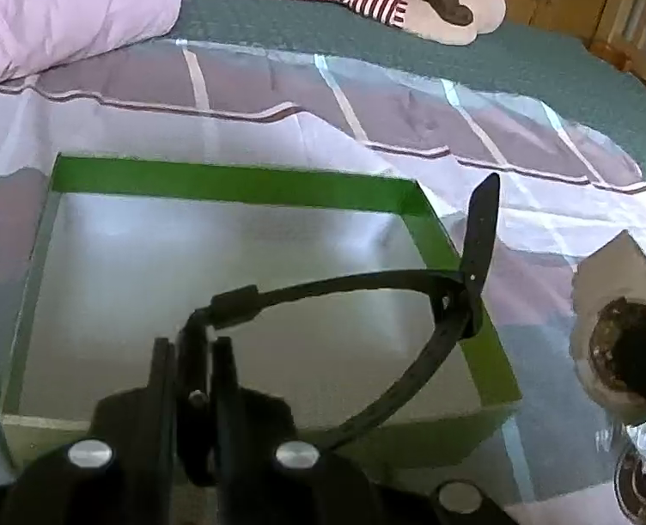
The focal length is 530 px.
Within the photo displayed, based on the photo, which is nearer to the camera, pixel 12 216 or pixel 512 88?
pixel 12 216

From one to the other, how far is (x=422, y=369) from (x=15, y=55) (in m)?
0.54

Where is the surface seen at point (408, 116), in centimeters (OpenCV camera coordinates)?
(11.5, -18.3, 65.8)

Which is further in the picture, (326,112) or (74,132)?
(326,112)

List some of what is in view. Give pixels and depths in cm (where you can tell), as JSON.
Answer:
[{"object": "green box", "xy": [232, 180], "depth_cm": 37.0}, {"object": "black watch", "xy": [438, 309]}]

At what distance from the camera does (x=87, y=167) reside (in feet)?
1.08

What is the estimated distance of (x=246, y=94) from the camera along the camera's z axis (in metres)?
0.59

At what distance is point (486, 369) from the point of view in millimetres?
318

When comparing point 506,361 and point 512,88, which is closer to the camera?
point 506,361

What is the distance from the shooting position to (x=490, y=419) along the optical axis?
0.28m

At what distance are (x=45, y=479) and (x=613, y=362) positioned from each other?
0.484 feet

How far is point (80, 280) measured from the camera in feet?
1.09

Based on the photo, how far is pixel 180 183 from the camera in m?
0.36

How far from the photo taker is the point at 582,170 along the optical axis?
71.0cm

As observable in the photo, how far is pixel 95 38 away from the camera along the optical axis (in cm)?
54.1

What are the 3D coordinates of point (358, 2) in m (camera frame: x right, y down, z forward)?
(0.092, -0.504, 0.957)

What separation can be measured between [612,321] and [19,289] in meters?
0.34

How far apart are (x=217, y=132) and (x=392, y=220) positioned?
211mm
